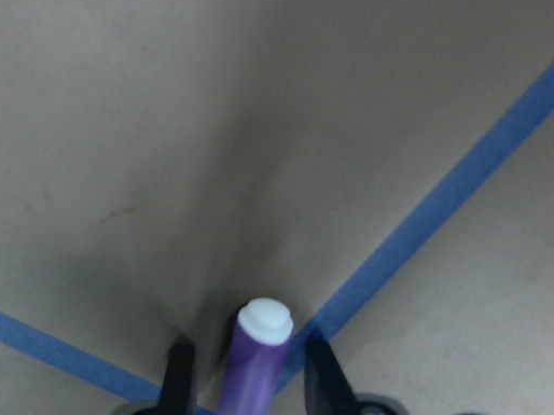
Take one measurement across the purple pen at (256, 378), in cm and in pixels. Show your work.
True size ≈ 1.4 cm
Opposite edges: (226, 370), (275, 383)
Size in the image = √((275 − 226)² + (383 − 370)²) = 51 px
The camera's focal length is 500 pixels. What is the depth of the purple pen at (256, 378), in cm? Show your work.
Distance = focal length × true size ÷ size in the image = 500 × 1.4 ÷ 51 = 13.7 cm
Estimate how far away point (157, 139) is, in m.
0.125
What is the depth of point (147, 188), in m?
0.131
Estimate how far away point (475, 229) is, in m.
0.140
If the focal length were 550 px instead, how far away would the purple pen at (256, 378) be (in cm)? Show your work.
Distance = focal length × true size ÷ size in the image = 550 × 1.4 ÷ 51 = 15.1 cm
